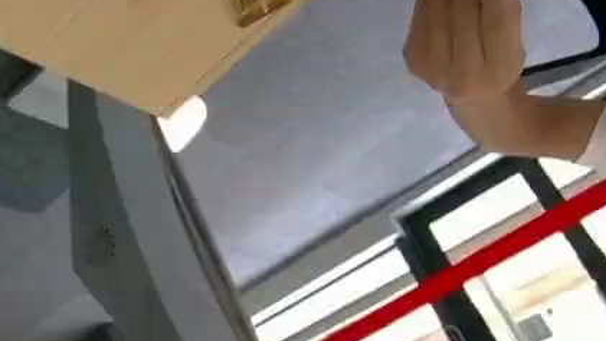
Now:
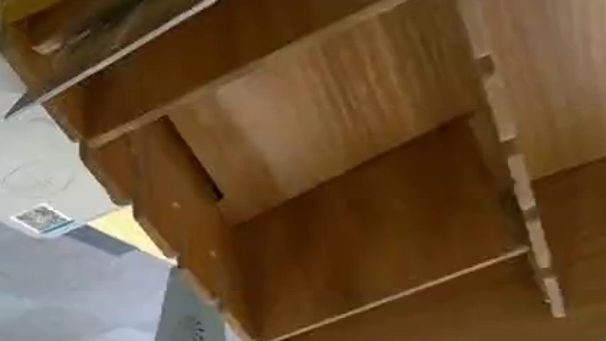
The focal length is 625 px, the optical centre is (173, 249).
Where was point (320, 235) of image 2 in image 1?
out of view
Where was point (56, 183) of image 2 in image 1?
out of view
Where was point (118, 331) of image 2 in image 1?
[77, 300]
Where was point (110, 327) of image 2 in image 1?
[66, 297]
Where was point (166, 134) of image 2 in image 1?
out of view
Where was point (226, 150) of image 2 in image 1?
out of view
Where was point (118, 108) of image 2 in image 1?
out of view
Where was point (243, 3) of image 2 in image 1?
out of view
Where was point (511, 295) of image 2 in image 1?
out of view
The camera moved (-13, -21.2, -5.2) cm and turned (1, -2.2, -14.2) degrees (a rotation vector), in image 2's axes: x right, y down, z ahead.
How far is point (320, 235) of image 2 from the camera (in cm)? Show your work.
In image 1: out of view, so can't triangulate
Depth: about 22.7 cm
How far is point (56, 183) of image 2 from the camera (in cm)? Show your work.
In image 1: out of view, so can't triangulate
Depth: about 28.8 cm
